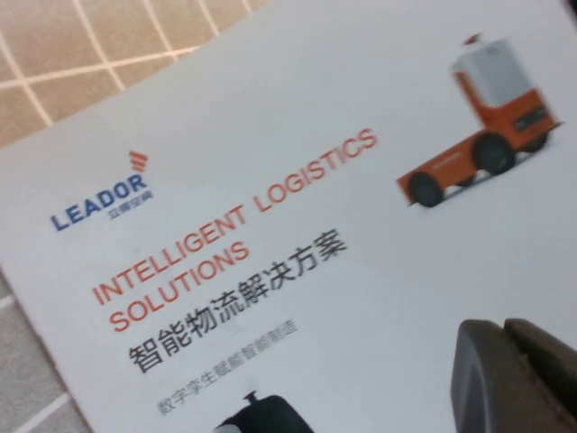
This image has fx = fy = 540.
Comparing point 454,279 and point 44,310, the more distant object is point 454,279.
The camera is separated from point 19,209 by twenty-two centimetres.
Looking through the camera, point 535,256 is about twenty-eight centimetres away.
The estimated depth of point 38,406 from the camera is twenty centimetres.
Relative to the camera, point 48,282 sits at a depth of twenty-two centimetres.
Taking depth into account, point 13,384 and point 535,256 are twenty-four centimetres apart.
